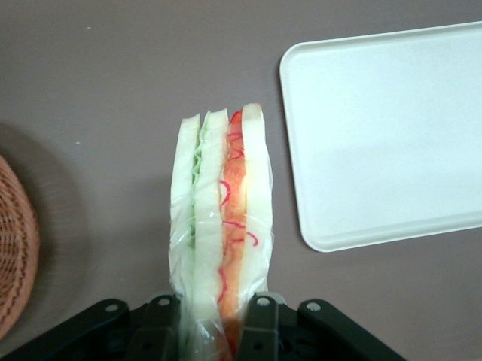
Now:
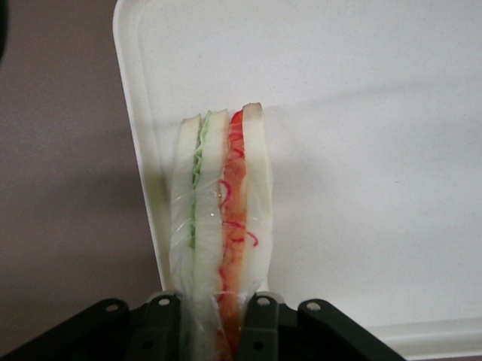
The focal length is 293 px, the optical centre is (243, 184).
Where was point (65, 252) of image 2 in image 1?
hidden
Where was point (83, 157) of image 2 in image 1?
hidden
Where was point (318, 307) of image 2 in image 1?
on the gripper
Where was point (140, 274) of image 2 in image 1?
[279, 197]
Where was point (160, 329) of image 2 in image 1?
on the gripper
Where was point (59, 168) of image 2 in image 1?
hidden
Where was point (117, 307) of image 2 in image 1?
on the gripper
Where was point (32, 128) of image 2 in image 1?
hidden
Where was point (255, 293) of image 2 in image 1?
on the gripper
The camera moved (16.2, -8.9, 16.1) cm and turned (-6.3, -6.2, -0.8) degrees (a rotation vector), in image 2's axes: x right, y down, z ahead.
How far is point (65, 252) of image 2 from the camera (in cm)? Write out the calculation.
Match in image 1: hidden, so can't triangulate
Estimated depth ~ 21.2 cm
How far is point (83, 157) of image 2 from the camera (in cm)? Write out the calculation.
Match in image 1: hidden, so can't triangulate
Estimated depth ~ 20.0 cm
